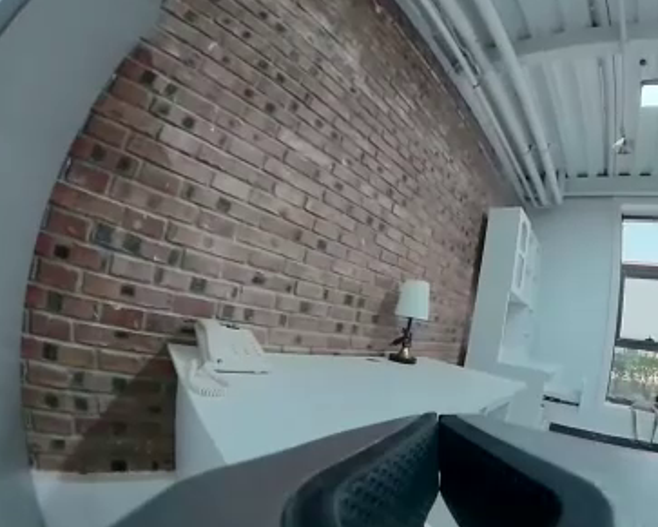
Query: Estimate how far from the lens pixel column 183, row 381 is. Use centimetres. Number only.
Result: 51.0
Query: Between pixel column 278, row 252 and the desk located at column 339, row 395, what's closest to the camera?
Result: desk located at column 339, row 395
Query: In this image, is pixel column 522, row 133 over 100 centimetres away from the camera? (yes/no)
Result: Yes
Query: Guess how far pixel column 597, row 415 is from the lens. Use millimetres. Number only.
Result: 1478
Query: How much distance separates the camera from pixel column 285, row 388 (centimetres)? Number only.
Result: 58.6
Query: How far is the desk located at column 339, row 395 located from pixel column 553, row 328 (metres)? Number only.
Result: 2.583
